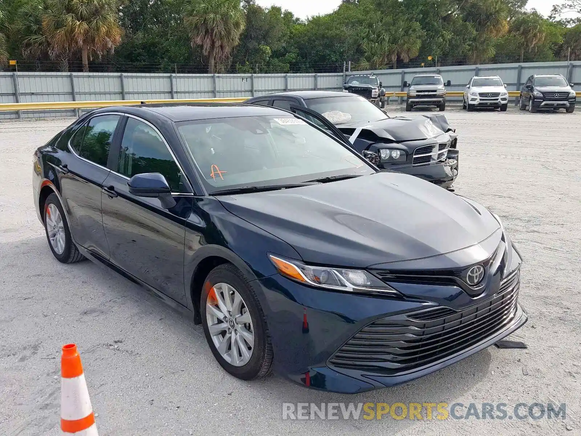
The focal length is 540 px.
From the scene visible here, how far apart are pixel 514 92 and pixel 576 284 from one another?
27.1m

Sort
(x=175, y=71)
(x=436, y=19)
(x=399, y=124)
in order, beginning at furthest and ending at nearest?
(x=436, y=19) > (x=175, y=71) > (x=399, y=124)

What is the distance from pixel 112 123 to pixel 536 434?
3857 mm

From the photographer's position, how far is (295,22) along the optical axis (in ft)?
195

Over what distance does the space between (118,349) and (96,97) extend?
25.6 m

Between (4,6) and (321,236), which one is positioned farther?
(4,6)

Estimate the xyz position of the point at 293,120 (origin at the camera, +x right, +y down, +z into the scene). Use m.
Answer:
(0.03, -0.85, 4.69)

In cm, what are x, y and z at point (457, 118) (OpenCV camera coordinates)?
(712, -424, 2302)

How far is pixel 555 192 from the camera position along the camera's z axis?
8320 mm

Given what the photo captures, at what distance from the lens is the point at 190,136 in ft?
12.9

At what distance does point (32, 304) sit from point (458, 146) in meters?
11.8

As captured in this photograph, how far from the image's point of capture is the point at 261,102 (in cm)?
964

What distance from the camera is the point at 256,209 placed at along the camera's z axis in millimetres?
3279

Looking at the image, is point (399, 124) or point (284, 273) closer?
point (284, 273)

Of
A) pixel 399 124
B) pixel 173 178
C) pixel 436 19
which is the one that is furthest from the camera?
pixel 436 19

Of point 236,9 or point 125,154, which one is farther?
point 236,9

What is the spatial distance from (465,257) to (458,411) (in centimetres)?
85

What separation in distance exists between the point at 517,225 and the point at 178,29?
130 ft

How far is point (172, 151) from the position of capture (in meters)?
3.81

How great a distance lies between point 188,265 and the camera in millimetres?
3482

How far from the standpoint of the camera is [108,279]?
16.6ft

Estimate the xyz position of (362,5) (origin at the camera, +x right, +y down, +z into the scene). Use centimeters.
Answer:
(725, -2132, 5441)

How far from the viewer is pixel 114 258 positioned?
4.38 metres
